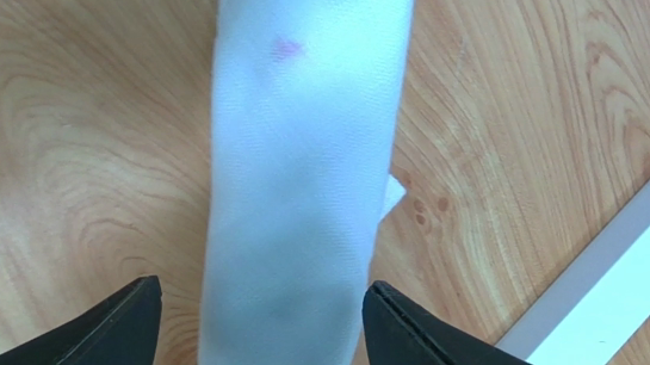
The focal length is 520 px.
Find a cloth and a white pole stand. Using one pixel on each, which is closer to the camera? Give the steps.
Cloth: at (315, 2), depth ~ 14.6 cm
White pole stand: at (616, 283), depth ~ 20.1 cm
Comparison: 14.6 < 20.1
Closer to the camera: cloth
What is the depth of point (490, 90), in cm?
20.3
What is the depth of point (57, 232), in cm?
17.0
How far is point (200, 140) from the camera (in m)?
0.178
